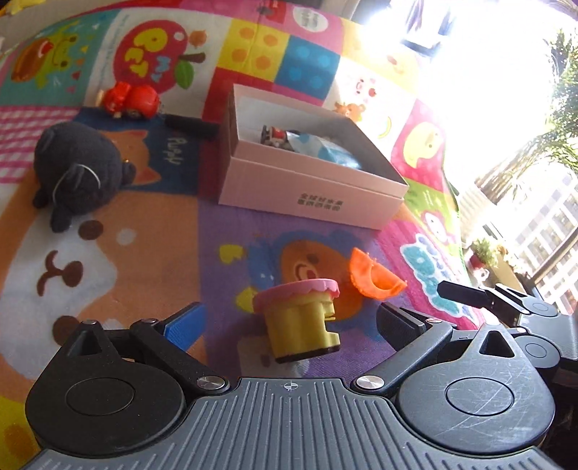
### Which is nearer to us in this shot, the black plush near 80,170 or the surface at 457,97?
It looks like the black plush near 80,170 is nearer.

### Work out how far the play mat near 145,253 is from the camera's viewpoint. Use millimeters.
Around 183 mm.

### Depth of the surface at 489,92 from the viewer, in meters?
The depth is 1.635 m.

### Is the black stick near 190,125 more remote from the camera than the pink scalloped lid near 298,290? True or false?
True.

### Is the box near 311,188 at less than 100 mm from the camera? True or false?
False.

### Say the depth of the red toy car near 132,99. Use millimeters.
279 mm from the camera.

